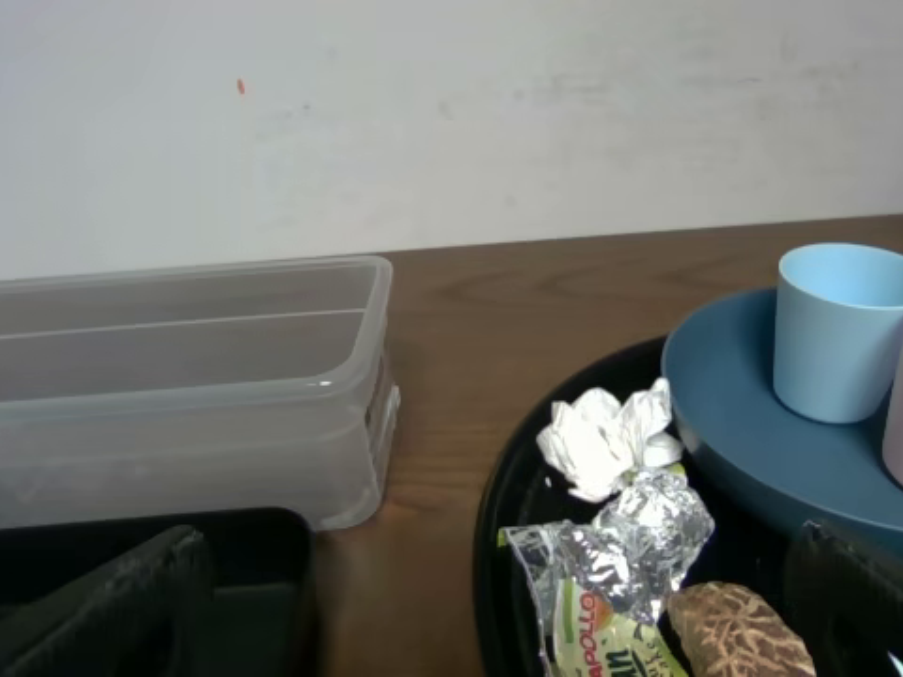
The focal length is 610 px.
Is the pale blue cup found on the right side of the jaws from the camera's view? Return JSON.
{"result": true}

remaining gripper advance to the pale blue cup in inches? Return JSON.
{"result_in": 9.9}

